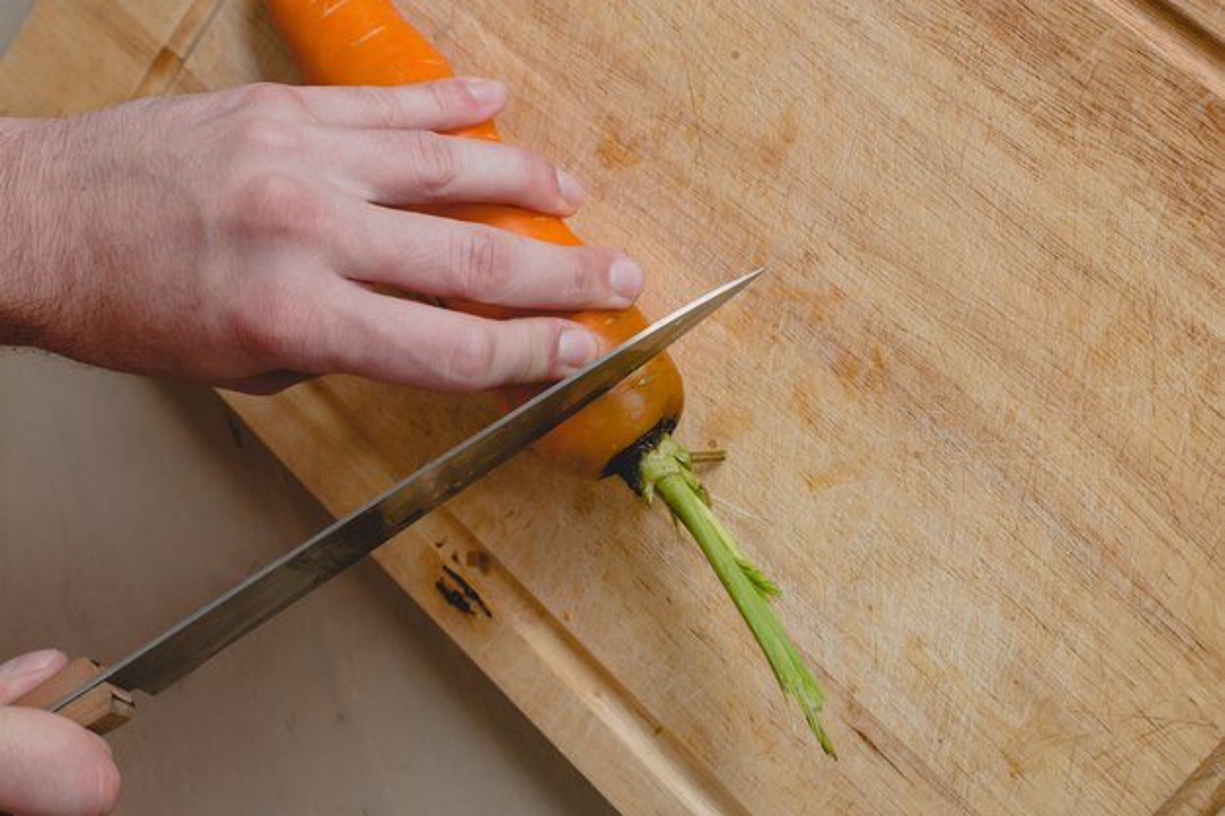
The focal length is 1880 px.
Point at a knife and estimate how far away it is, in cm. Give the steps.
Pixel: (351, 539)
Endpoints: (63, 715), (762, 269)
Size in the image = √((762 - 63)² + (715 - 269)²) = 829 px
True size ≈ 22.1 cm
Distance = focal length · true size / size in the image = 1880 · 22.1 / 829 = 50.1 cm
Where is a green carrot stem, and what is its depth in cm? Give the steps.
Pixel: (732, 576)
Endpoints: (658, 443), (834, 756)
Size in the image = √((834 - 658)² + (756 - 443)²) = 359 px
True size ≈ 10.1 cm
Distance = focal length · true size / size in the image = 1880 · 10.1 / 359 = 52.9 cm
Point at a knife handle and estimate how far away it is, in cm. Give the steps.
Pixel: (87, 705)
Endpoints: (34, 687), (136, 711)
Size in the image = √((136 - 34)² + (711 - 687)²) = 105 px
True size ≈ 2.6 cm
Distance = focal length · true size / size in the image = 1880 · 2.6 / 105 = 46.6 cm
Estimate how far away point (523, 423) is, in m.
0.511
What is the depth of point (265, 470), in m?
0.644
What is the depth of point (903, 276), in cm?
54.7
